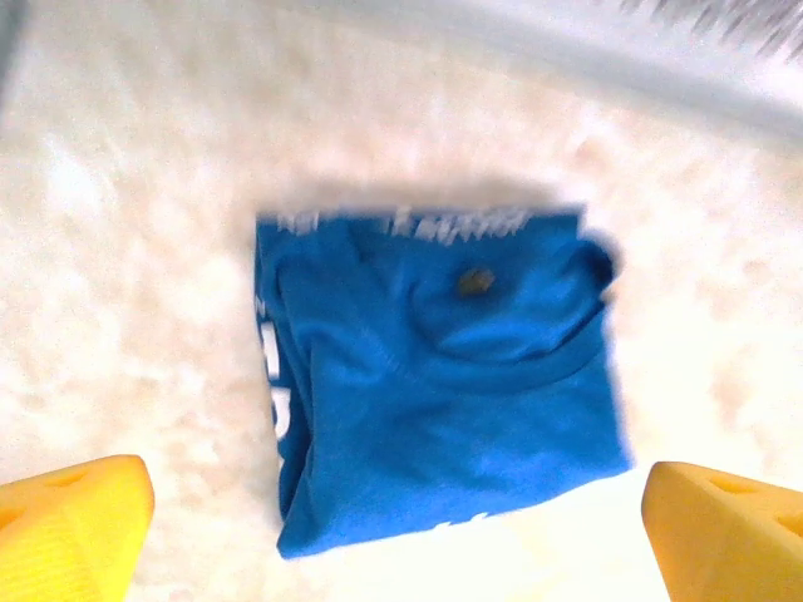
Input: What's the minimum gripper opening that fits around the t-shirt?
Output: It measures about 7.1 inches.
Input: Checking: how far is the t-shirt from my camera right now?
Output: Looks like 9.6 inches.
